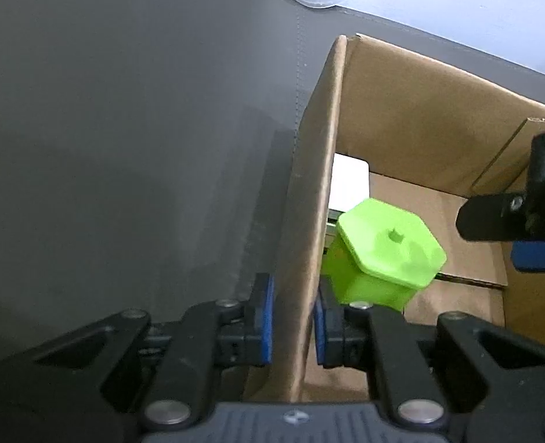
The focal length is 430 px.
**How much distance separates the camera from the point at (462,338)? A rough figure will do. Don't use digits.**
Seventy-nine millimetres

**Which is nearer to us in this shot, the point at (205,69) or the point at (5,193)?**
The point at (5,193)

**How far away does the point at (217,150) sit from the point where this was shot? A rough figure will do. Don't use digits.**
Two hundred fifty millimetres

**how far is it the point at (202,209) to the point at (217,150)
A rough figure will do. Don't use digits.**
Thirty-nine millimetres

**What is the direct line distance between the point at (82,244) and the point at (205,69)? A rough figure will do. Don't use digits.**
One hundred thirty-four millimetres

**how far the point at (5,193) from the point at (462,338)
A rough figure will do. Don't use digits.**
One hundred nine millimetres

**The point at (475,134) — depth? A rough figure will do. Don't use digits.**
Two hundred thirty-nine millimetres

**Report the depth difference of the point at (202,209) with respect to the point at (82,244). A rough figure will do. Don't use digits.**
One hundred four millimetres

